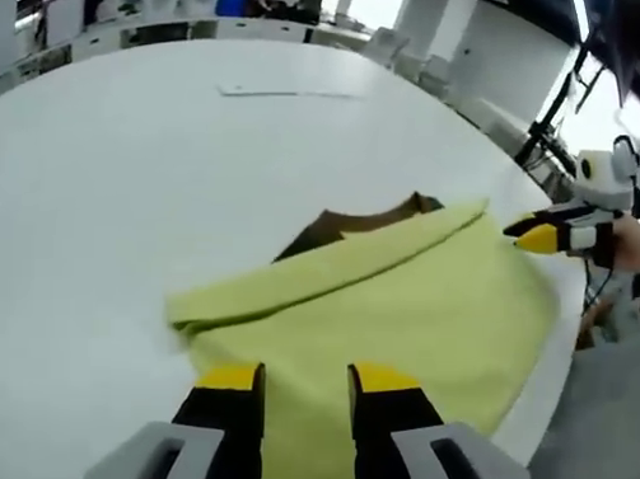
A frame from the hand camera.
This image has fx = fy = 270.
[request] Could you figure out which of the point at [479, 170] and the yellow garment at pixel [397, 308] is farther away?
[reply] The point at [479, 170].
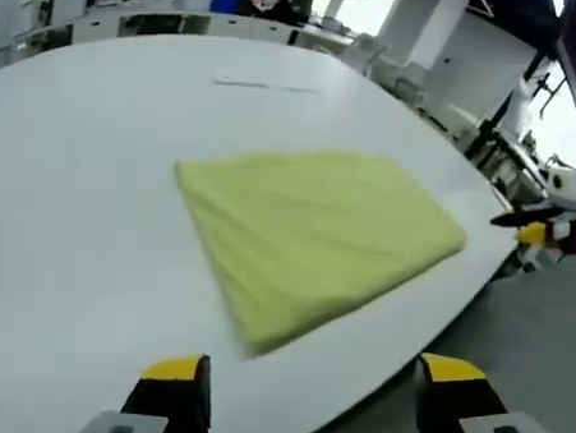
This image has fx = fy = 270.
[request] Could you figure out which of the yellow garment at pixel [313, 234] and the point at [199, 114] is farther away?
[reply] The point at [199, 114].
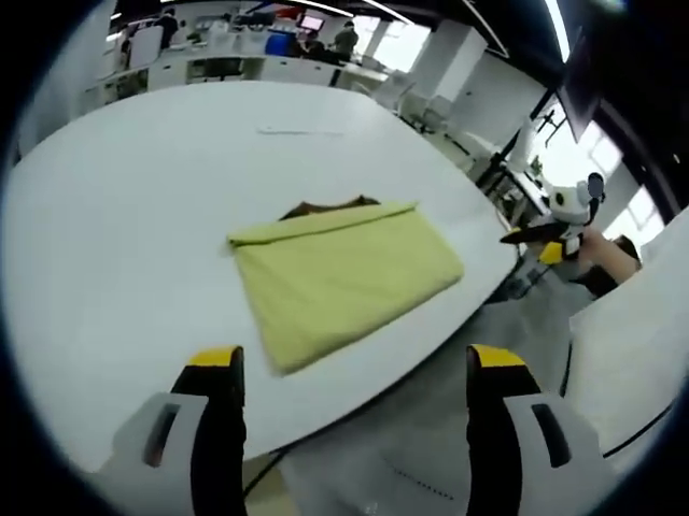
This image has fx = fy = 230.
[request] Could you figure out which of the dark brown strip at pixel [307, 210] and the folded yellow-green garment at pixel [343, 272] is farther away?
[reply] The dark brown strip.
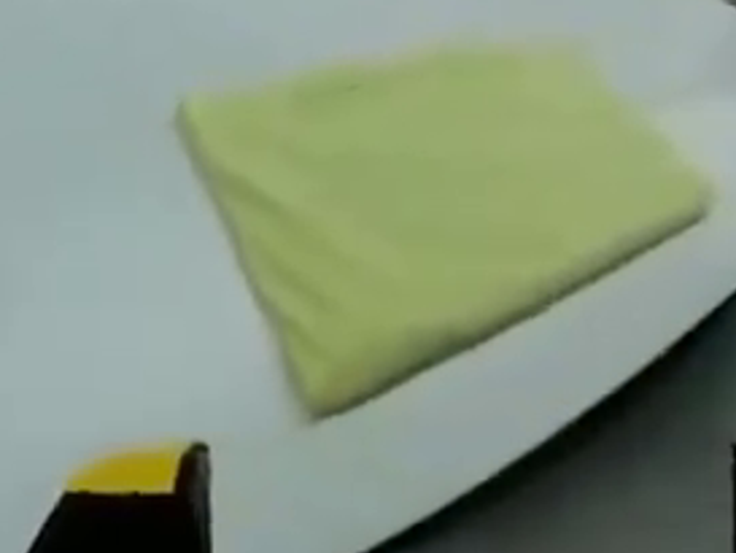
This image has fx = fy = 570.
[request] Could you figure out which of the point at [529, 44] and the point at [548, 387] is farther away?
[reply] The point at [529, 44].
